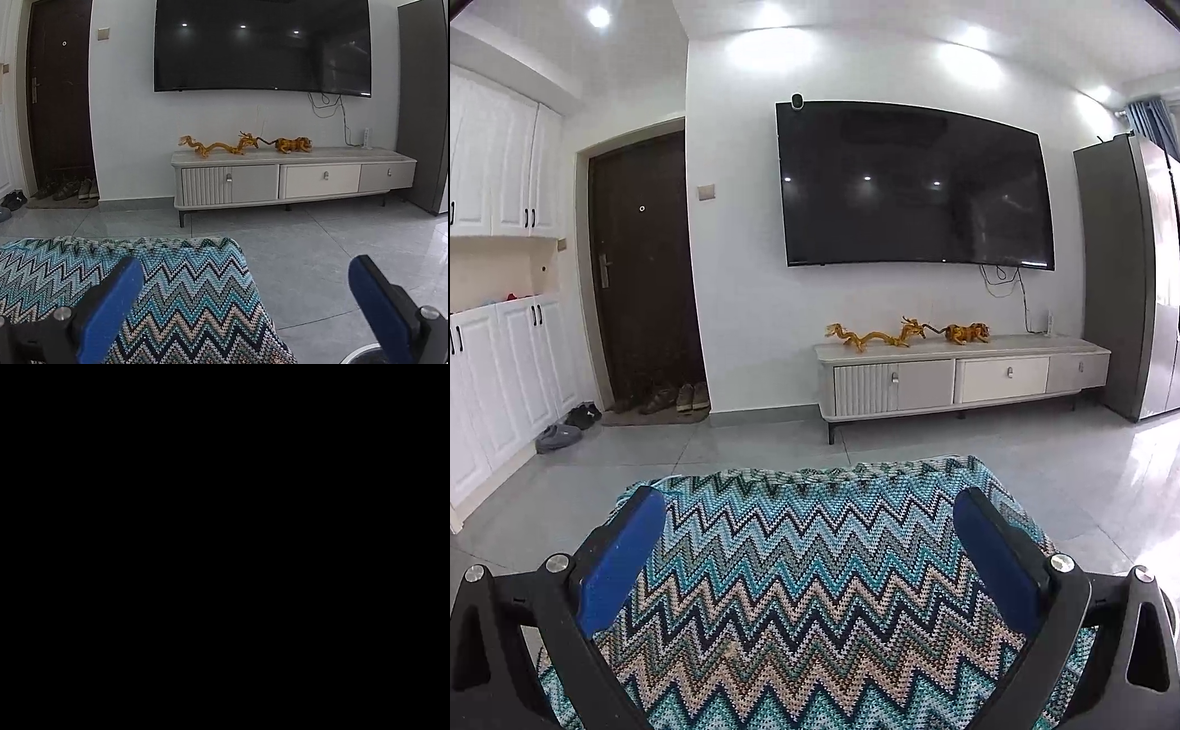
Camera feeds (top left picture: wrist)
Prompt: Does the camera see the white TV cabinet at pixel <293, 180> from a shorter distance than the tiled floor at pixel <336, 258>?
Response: No.

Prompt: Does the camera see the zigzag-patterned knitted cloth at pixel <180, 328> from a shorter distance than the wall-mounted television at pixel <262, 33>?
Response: Yes.

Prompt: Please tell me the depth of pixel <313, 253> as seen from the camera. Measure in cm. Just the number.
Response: 128.9

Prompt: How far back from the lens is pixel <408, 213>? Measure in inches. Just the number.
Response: 64.1

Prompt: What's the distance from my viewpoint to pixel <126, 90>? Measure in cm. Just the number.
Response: 158.8

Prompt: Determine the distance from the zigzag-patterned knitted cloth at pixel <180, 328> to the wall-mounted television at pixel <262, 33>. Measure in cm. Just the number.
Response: 168.6

